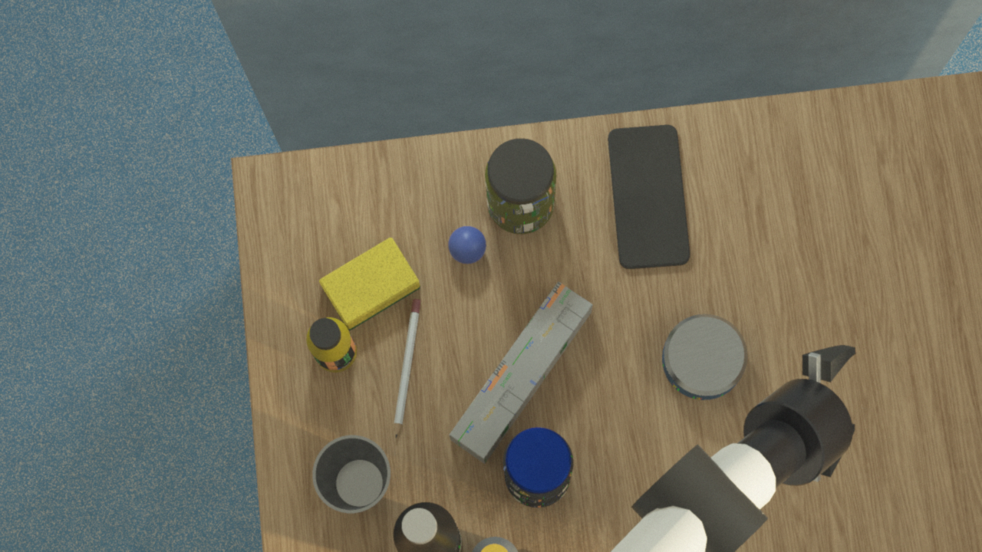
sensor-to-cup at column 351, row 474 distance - 1.68 metres
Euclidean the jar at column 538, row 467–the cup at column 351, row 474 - 0.22 metres
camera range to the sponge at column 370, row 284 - 1.70 metres
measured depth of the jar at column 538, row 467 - 1.56 metres
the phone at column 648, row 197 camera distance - 1.74 metres
